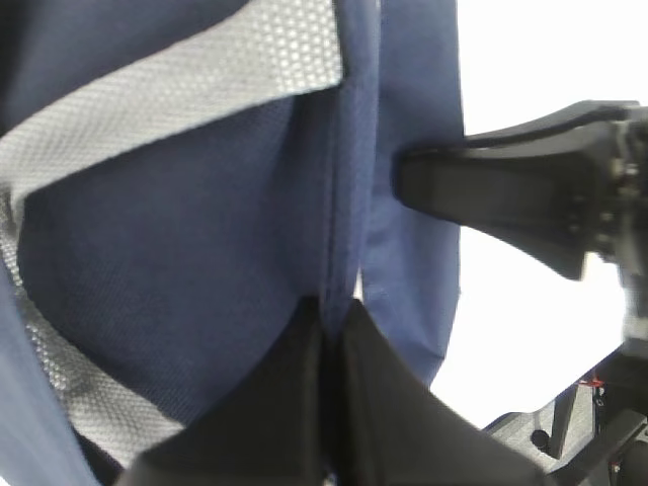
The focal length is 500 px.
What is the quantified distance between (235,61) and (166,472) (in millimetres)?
74

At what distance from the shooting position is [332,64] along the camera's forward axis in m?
0.099

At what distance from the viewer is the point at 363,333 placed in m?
0.100

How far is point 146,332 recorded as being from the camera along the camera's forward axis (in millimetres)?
126

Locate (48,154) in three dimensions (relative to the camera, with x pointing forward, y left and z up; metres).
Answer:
(0.105, 0.057, 0.015)

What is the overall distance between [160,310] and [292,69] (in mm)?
68

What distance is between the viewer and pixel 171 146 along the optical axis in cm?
11.1

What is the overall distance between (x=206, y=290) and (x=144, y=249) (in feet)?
0.059

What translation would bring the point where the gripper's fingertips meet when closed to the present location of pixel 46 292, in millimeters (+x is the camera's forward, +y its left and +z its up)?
(2, 70, 16)

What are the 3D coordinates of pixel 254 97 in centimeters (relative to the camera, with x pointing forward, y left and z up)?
(10.1, 1.4, 2.6)

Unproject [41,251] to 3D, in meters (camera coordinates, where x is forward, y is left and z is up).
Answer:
(0.119, 0.067, -0.006)

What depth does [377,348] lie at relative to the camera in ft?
0.309

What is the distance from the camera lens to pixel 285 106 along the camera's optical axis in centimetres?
11.1

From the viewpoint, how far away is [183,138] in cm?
11.1

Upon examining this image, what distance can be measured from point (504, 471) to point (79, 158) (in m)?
0.097

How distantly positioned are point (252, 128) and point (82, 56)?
39 millimetres

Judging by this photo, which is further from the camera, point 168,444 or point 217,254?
point 217,254

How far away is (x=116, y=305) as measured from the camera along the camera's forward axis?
12.4 cm

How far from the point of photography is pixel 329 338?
105mm

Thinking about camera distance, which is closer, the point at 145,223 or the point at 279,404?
the point at 279,404

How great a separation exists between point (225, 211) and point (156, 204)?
1.6 centimetres

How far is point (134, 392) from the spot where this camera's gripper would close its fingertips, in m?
0.053
